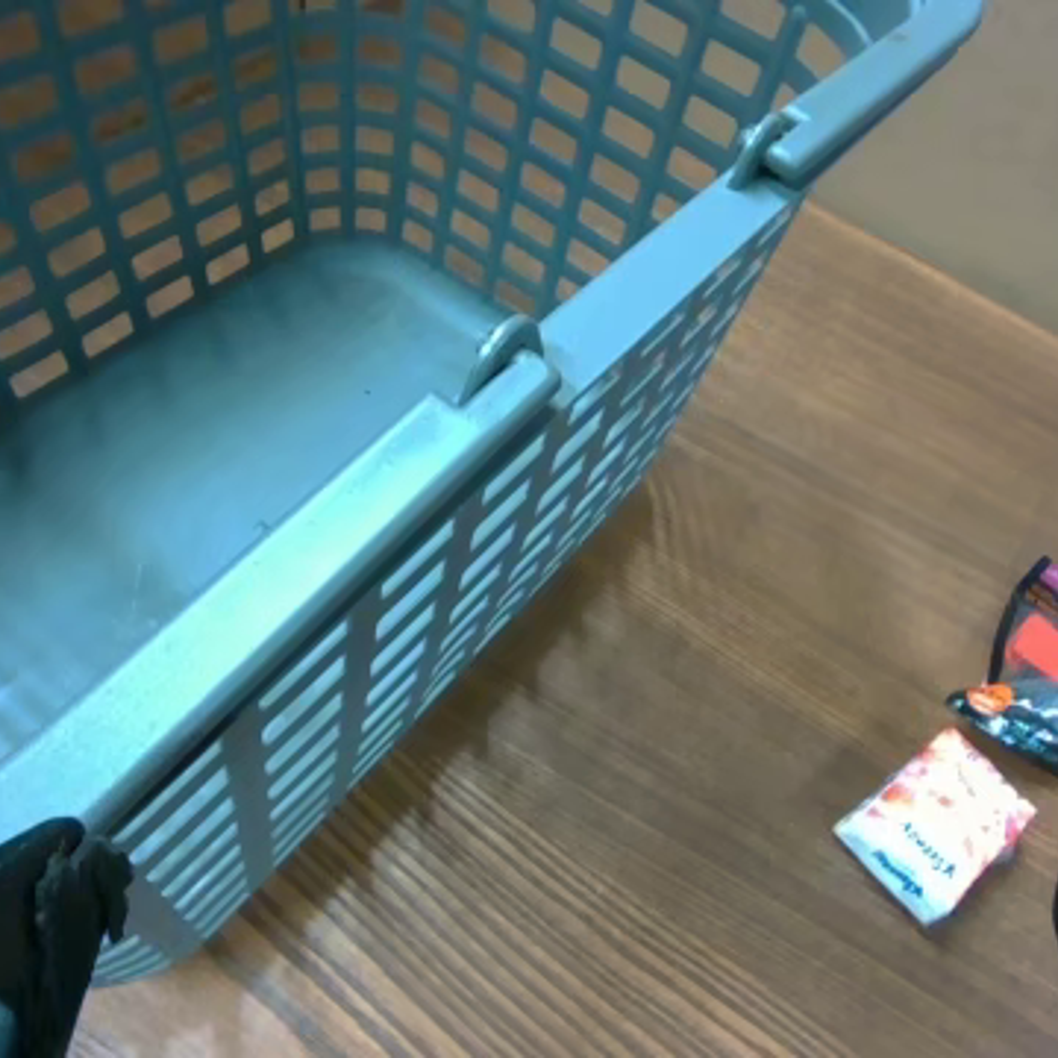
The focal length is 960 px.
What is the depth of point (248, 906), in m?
0.363
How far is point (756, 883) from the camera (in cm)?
40.6
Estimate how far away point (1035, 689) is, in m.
0.451
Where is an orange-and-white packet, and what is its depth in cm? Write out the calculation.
Position in the image: (944, 818)
Edge pixels: (880, 881), (994, 771)
Size in the image = √((994 - 880)² + (881 - 771)²) = 158 px
Actual size ≈ 7.2 cm
Depth = focal length · actual size / size in the image = 960 · 7.2 / 158 = 43.7 cm
